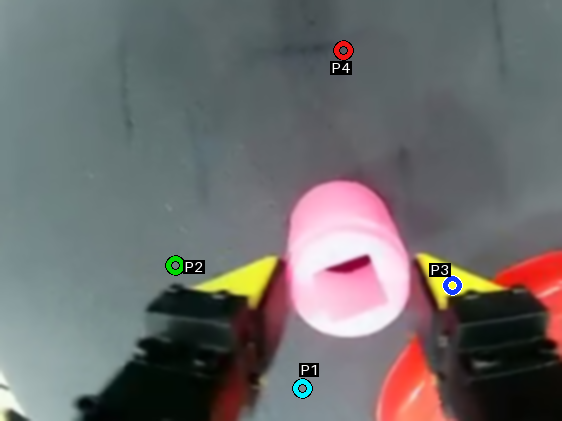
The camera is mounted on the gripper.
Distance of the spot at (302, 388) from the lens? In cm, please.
17.7 centimeters
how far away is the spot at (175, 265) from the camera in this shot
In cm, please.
16.5 centimeters
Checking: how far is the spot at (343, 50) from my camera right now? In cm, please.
13.0 centimeters
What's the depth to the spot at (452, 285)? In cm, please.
8.8 centimeters
